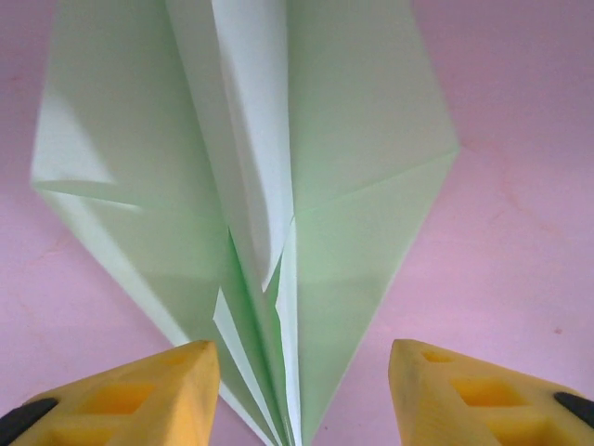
[request] Which is farther out, point (417,320) or point (393,18)?
a: point (417,320)
b: point (393,18)
[reply] a
[request] What's the camera depth reading for point (300,79)?
a: 7.5 inches
b: 4.7 inches
[reply] b
[request] Depth estimate for point (257,240), please.
a: 4.8 inches
b: 2.4 inches
[reply] a
[request] How much distance separates the camera from point (296,307)?
a: 1.4 inches
b: 2.7 inches
c: 0.7 inches
d: 5.3 inches
[reply] d
[request] how about point (553,290), is it farther than 3 inches from the camera
a: Yes
b: No
[reply] a
[request] What's the camera depth reading for point (410,293)?
a: 5.3 inches
b: 7.6 inches
[reply] a
[request] How distant is point (393,18) from point (257,240)?
a: 3.3 inches
b: 2.1 inches
[reply] a
